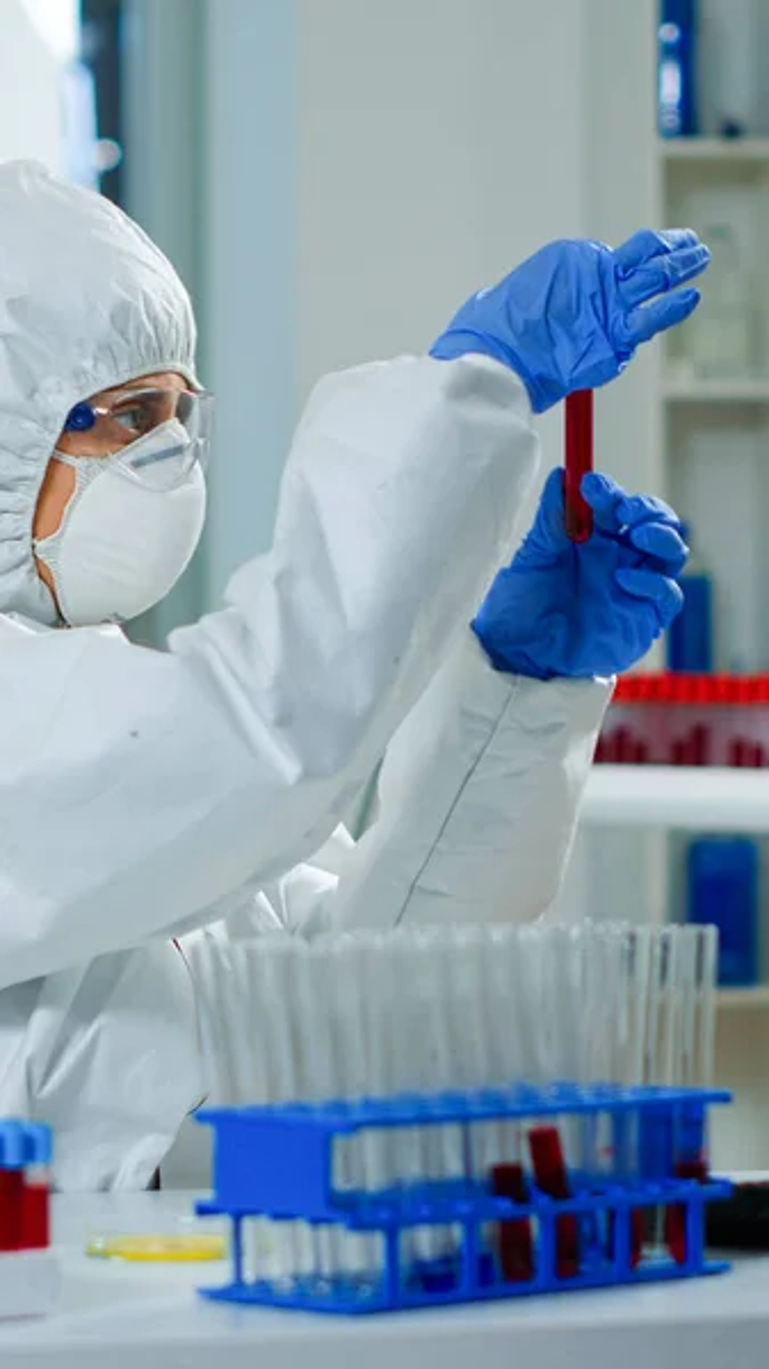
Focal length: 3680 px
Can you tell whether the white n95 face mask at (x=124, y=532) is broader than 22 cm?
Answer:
No.
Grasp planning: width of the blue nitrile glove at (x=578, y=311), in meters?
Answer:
Roughly 0.082 m.
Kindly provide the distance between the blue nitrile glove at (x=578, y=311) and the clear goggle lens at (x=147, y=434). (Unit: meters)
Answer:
Roughly 0.349 m.
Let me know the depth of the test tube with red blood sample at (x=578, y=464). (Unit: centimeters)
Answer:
Roughly 218.2 cm.
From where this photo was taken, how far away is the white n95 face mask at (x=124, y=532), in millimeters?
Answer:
Roughly 2243 mm.
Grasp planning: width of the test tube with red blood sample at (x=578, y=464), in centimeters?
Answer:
Roughly 1.5 cm.
